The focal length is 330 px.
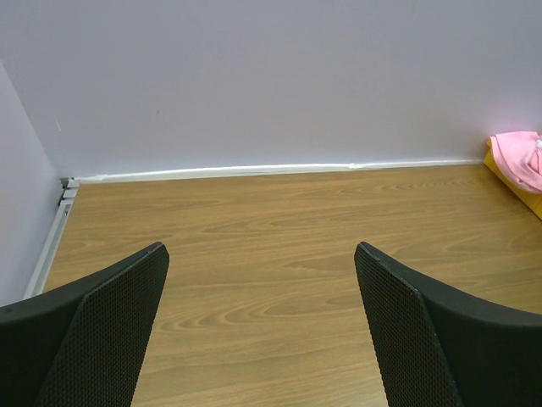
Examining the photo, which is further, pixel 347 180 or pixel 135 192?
pixel 347 180

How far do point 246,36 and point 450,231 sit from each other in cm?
50.6

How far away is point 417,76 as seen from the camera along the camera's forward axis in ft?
2.096

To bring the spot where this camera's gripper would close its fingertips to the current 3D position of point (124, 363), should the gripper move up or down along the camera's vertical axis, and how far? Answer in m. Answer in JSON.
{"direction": "down", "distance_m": 0.032}

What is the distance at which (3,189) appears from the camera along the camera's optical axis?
0.484 meters

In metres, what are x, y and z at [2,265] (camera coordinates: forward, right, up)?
(0.465, -0.385, -0.083)

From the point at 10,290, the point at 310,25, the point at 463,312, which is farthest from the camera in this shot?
the point at 310,25

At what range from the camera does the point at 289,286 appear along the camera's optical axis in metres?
0.512

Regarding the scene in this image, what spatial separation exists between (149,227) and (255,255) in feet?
0.628

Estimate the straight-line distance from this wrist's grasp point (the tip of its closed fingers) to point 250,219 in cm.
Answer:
45.8

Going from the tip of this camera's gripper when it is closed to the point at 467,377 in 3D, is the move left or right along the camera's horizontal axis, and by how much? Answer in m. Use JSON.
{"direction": "right", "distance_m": 0.044}

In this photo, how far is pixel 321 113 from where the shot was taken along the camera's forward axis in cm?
65.9

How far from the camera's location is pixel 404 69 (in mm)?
623

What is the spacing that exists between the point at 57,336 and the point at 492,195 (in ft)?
2.724

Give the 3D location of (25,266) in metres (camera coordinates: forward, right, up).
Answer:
(0.511, -0.385, -0.092)

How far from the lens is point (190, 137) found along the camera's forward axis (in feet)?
2.127

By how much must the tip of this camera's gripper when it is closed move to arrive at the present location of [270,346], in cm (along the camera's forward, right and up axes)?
(29.3, 0.3, -16.7)

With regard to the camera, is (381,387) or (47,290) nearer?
(381,387)

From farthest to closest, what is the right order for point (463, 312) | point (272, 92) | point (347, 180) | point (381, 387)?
1. point (347, 180)
2. point (272, 92)
3. point (381, 387)
4. point (463, 312)

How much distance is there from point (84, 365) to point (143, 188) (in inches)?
23.55

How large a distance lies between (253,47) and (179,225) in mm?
327

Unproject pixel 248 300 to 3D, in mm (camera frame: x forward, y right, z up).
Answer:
(488, -36, -137)

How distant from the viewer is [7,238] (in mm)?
481

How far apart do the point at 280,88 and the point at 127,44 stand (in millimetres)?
263

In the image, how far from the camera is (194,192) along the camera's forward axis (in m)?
0.646

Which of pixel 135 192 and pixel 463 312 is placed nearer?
pixel 463 312

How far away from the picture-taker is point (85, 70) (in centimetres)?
53.3
